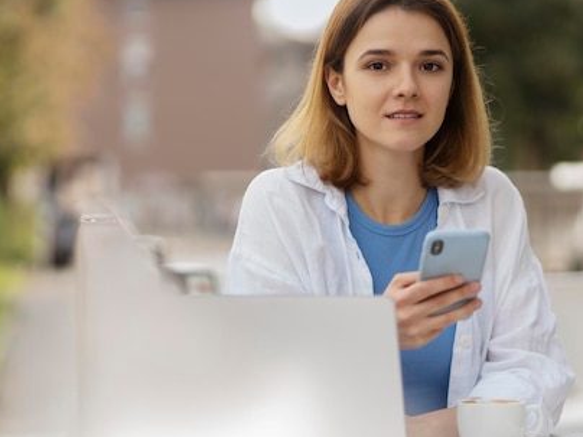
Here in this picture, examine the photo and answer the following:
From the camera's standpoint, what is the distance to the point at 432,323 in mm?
2734

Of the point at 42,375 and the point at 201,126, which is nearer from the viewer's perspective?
the point at 42,375

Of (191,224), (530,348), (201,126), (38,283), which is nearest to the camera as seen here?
(530,348)

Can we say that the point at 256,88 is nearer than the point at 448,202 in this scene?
No

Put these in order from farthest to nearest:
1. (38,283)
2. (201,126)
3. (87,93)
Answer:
(201,126), (87,93), (38,283)

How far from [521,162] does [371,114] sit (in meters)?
26.6

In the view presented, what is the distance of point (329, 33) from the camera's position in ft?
11.2

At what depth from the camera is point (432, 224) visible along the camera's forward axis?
11.2 ft

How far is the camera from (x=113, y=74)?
71771 millimetres

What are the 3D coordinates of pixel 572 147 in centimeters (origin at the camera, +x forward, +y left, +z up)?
(2999, -394, 99)

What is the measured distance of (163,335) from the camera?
7.06ft

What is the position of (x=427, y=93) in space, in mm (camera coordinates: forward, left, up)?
(3233, -206, 190)

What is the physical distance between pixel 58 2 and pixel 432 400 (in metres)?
25.9

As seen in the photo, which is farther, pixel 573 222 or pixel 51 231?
pixel 51 231

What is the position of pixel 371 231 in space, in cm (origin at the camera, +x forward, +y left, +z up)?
(338, -13, -2)

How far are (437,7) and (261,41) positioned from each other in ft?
233

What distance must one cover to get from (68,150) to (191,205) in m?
24.4

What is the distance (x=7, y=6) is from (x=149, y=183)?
42.5m

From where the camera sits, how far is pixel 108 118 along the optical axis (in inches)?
2818

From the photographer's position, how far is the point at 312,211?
3371 millimetres

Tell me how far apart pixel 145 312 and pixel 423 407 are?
1215 millimetres

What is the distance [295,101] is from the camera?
386 centimetres

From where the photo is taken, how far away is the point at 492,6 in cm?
2810
